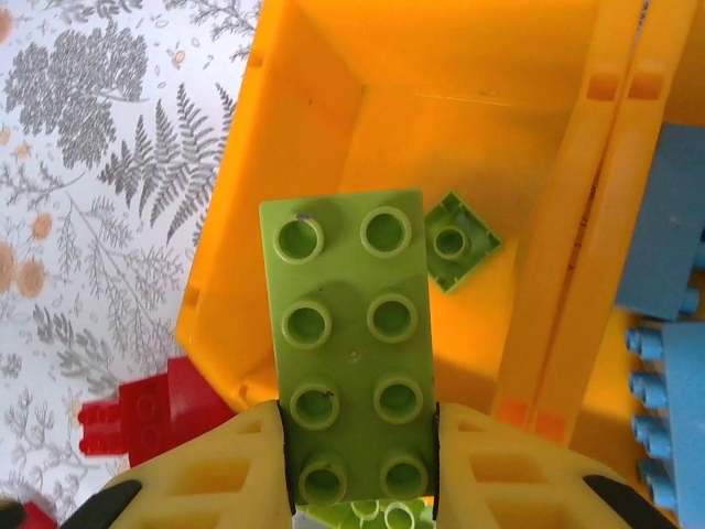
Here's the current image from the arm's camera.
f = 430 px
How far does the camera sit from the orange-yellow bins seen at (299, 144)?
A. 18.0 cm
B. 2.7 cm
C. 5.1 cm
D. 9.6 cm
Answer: A
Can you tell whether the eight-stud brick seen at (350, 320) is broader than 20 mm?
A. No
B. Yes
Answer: B
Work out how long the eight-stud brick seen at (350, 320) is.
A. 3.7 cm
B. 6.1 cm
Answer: B
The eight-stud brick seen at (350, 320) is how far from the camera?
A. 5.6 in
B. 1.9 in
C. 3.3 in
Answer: C
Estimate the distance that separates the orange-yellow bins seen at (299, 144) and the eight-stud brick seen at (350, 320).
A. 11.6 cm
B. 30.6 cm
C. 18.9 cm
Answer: A
